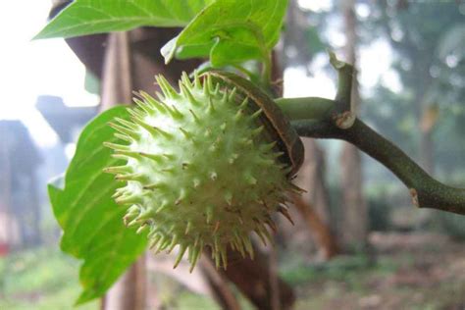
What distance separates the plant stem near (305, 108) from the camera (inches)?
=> 6.8
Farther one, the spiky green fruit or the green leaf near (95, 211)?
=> green leaf
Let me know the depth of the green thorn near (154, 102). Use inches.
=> 6.7
